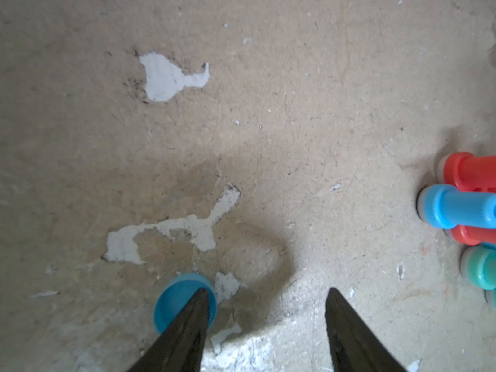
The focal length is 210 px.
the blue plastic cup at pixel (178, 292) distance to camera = 0.09 m
